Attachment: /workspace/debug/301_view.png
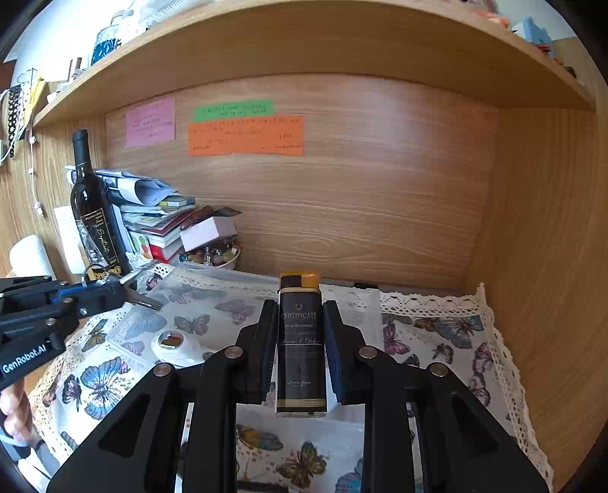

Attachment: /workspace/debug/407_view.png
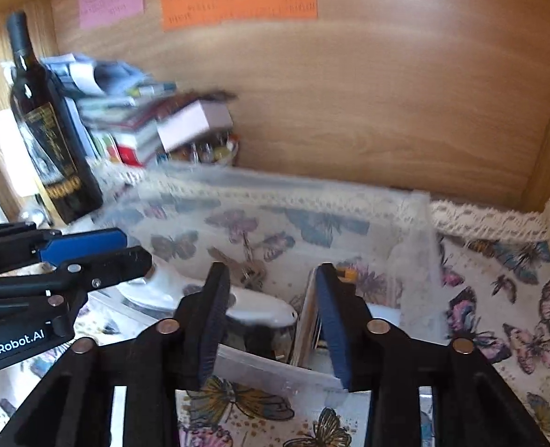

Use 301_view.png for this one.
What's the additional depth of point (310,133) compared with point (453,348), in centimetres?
~6.6 centimetres.
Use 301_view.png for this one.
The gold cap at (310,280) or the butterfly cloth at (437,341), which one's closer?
The gold cap.
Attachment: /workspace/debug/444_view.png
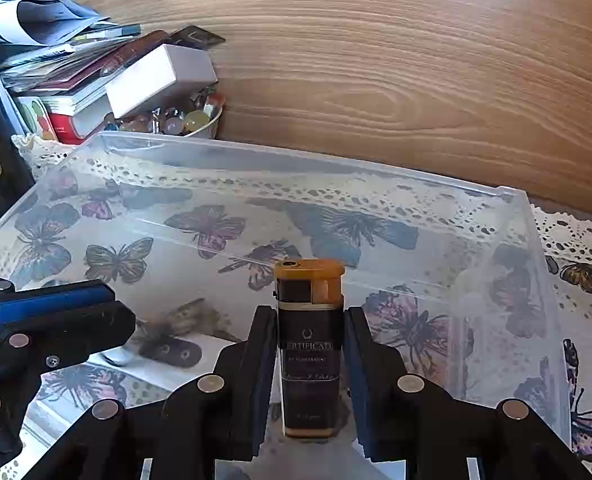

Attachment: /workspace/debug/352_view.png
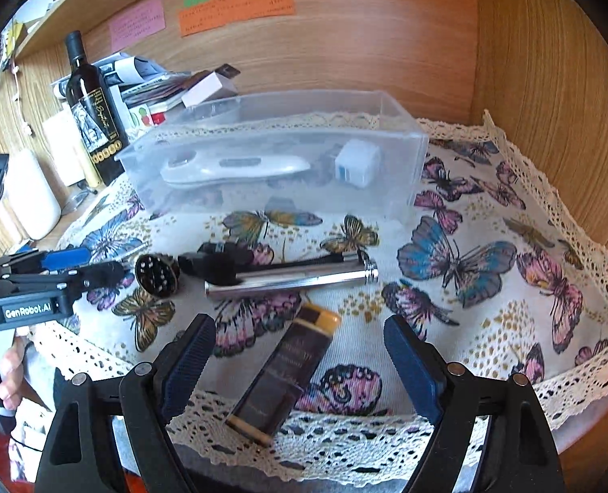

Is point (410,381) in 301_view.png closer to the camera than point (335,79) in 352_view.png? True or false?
True.
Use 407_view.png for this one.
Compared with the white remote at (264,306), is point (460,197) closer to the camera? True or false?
False.
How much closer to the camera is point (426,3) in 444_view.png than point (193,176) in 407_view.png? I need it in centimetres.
7.3 centimetres.
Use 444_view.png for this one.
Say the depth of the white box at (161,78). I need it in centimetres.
~22.8 centimetres.
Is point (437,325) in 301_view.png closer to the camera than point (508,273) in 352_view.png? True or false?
False.
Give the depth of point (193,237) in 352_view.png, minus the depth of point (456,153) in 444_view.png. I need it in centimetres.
-8.9 centimetres.
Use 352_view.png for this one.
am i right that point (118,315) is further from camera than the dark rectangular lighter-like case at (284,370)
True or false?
True.
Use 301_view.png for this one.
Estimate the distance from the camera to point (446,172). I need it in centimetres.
~29.1 centimetres.
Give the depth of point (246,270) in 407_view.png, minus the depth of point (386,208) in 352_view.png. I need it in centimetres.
7.3 centimetres.
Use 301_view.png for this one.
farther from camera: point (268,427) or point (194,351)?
Point (194,351).
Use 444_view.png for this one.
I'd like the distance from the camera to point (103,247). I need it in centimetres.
~21.9 centimetres.
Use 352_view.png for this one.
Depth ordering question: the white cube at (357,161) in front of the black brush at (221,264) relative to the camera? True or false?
False.
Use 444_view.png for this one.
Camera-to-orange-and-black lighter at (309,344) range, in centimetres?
~11.8 centimetres.
